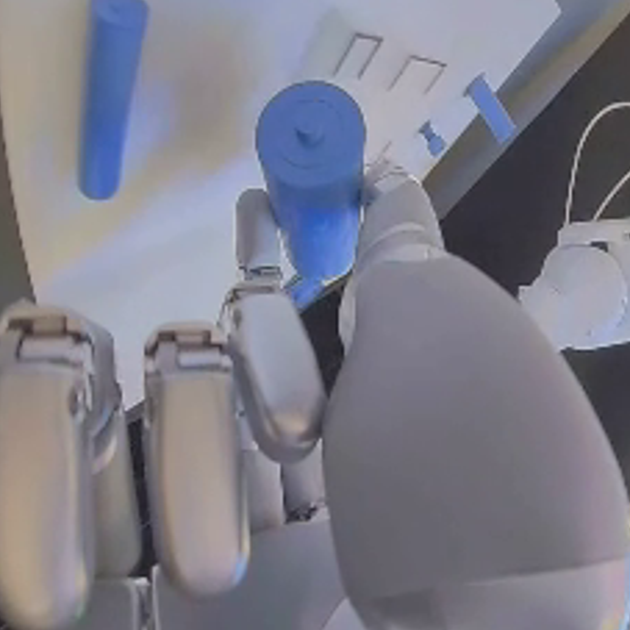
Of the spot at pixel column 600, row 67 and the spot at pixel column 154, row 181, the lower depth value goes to the spot at pixel column 154, row 181.
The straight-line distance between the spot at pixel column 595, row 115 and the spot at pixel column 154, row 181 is 78 centimetres.
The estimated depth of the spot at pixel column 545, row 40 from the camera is 29 centimetres.
